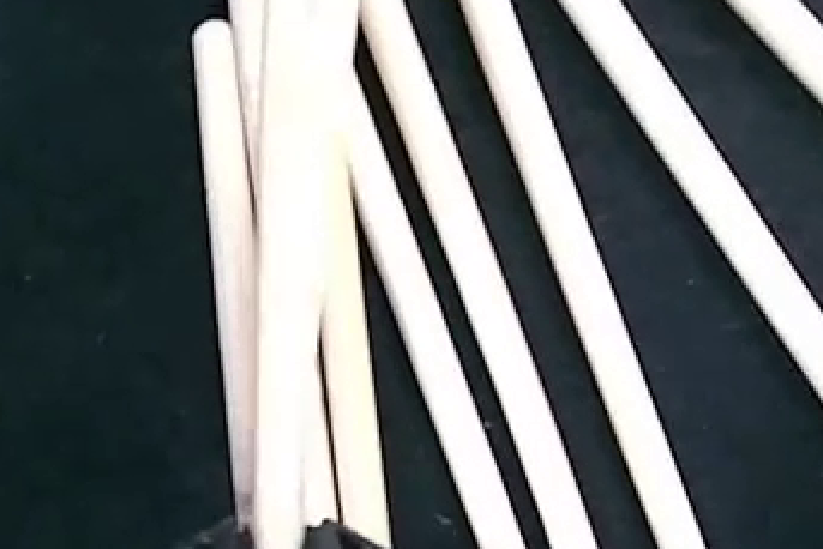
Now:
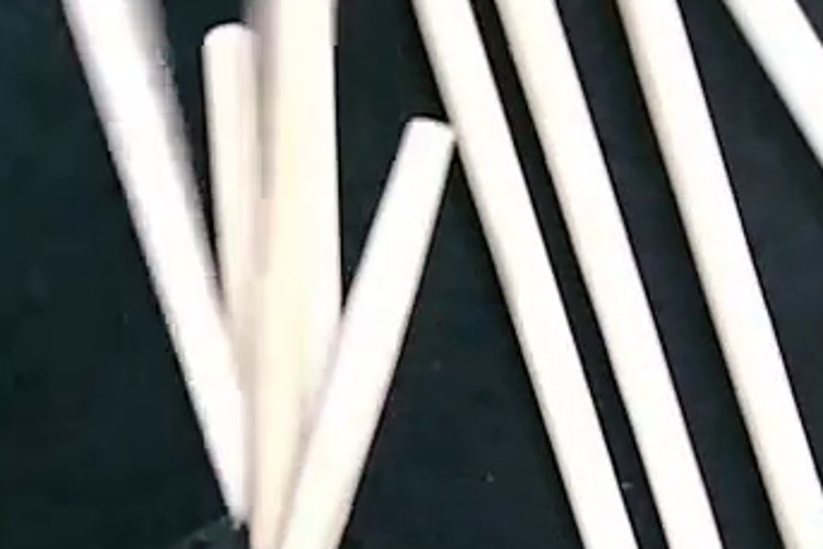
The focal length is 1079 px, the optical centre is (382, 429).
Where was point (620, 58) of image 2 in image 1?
[460, 39]
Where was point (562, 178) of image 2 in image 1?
[413, 146]
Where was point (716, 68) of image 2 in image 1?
[544, 46]
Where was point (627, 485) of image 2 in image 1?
[485, 425]
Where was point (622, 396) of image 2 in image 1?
[477, 344]
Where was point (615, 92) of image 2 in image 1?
[458, 69]
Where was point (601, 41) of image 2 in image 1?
[443, 25]
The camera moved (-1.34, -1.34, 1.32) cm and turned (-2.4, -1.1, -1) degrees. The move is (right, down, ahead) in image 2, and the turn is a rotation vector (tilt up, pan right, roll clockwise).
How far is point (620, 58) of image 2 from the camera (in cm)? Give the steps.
Same point in image 1: (460, 39)
Lens distortion: small
Without the rotation = (460, 39) rotated by (2.4, 1.1, 1) degrees = (490, -12)
Disparity in x = 490 - 620 = -130 px
Pixels from centre = 490 - 382 = 108 px
Depth = (focal length * move right - pixels from centre * move ahead) / disparity = (1079 * (-1.34) - 108 * 1.32) / (-130) = (-1445.86 - 142.56) / (-130) = -1588.42 / (-130) = 12.2 cm
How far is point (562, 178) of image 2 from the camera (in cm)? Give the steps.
Same point in image 1: (413, 146)
Lens distortion: small
Without the rotation = (413, 146) rotated by (2.4, 1.1, 1) degrees = (440, 98)
Disparity in x = 440 - 562 = -122 px
Pixels from centre = 440 - 382 = 58 px
Depth = (focal length * move right - pixels from centre * move ahead) / disparity = (1079 * (-1.34) - 58 * 1.32) / (-122) = (-1445.86 - 76.56) / (-122) = -1522.42 / (-122) = 12.5 cm
